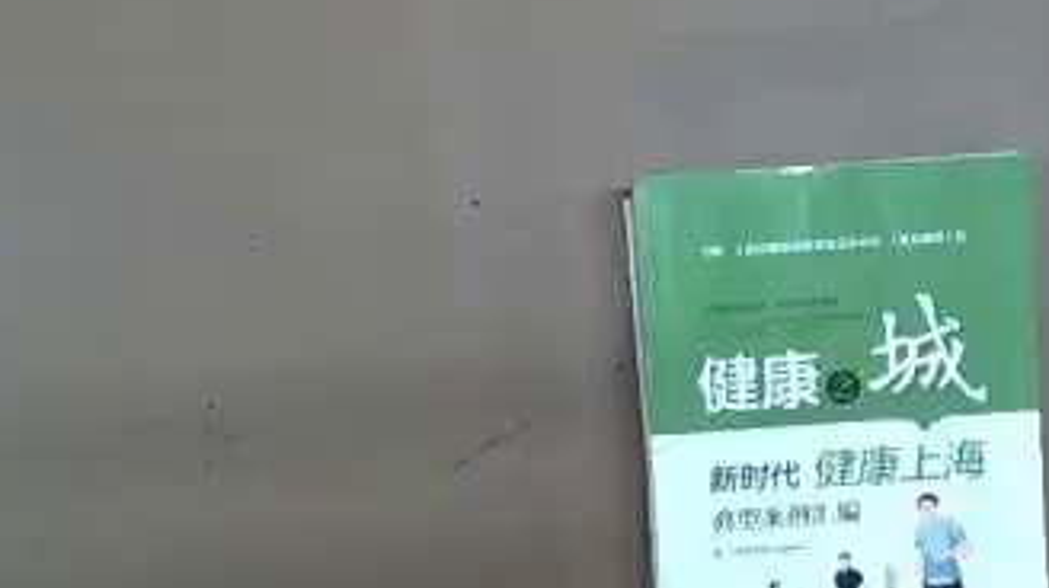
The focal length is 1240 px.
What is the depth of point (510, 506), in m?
0.583
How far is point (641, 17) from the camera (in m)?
0.573
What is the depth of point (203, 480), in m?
0.579
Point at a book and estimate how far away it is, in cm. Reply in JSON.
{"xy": [836, 321], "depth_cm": 54.1}
